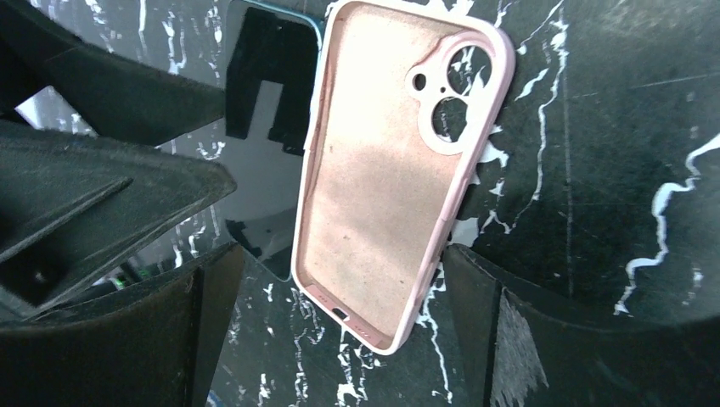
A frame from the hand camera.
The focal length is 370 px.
Estimate depth: the surface at [300, 221].
Answer:
about 19.5 centimeters
Please tell me whether the surface at [278, 389] or the surface at [367, 255] is farther from the camera.
Answer:
the surface at [278, 389]
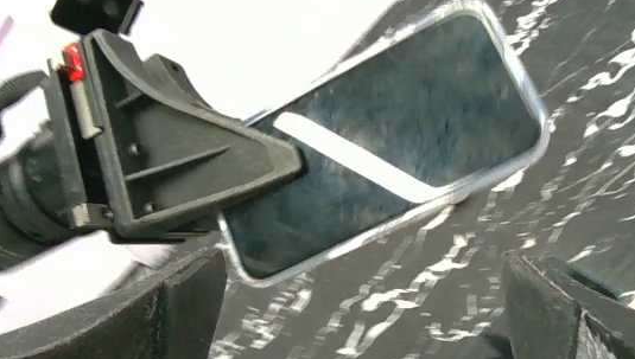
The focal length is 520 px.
Estimate depth: the surface at [452, 115].
Answer:
about 20.1 centimeters
Please tell me whether the surface at [552, 96] or the surface at [202, 72] is farther from the camera.
Answer:
the surface at [202, 72]
